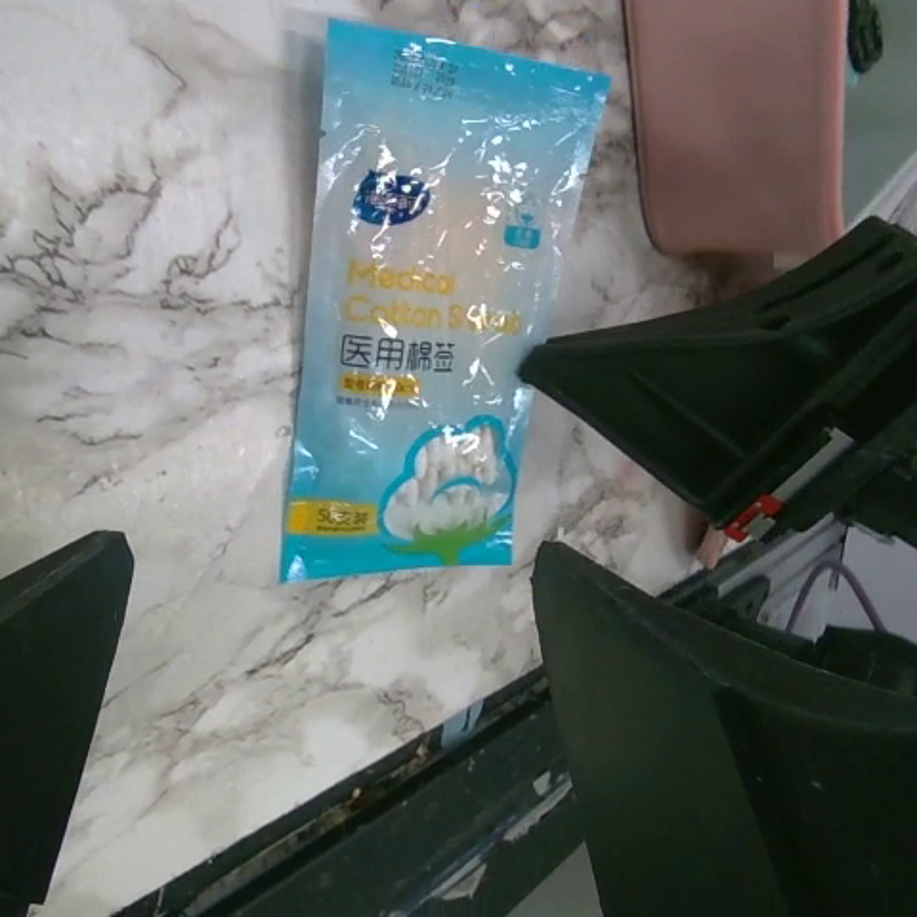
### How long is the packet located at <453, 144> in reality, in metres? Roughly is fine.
Approximately 0.17 metres.

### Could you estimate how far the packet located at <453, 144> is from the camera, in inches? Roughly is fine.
Roughly 9 inches from the viewpoint.

